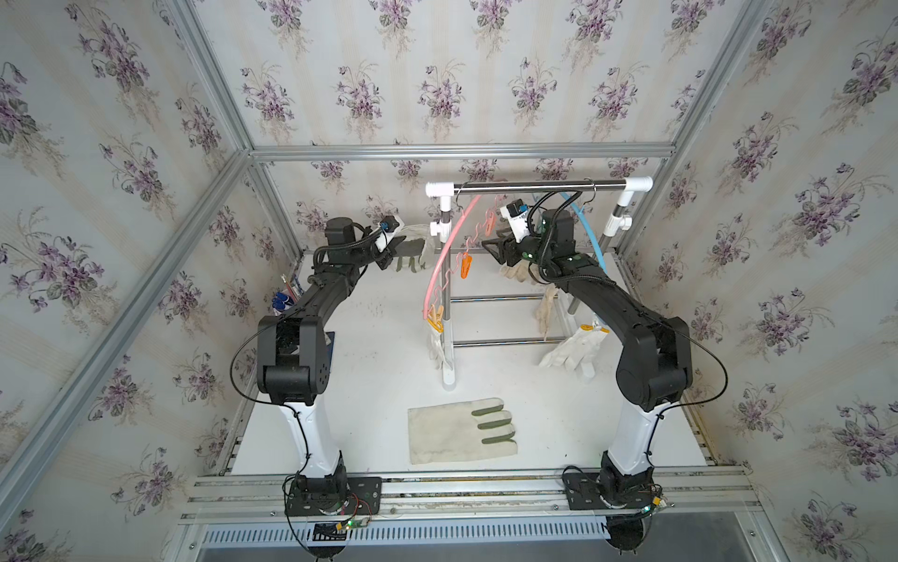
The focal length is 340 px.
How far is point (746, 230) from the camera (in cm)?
78.9
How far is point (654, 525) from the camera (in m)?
0.71
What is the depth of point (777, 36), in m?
0.71
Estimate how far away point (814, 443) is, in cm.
64.2
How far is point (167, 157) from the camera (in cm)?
70.1
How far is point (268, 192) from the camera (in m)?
1.04
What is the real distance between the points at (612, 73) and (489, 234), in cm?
49.8
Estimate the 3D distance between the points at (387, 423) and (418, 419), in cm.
14.6
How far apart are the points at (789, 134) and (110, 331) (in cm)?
130.4
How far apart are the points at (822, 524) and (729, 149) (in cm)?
78.4
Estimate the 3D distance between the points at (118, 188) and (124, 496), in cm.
54.7
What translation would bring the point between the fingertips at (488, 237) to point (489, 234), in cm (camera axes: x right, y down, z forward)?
0.4, -1.1, 1.6
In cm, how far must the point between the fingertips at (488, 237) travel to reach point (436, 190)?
26.9
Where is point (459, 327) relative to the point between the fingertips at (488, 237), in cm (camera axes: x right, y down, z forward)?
-7.2, 24.6, 12.3
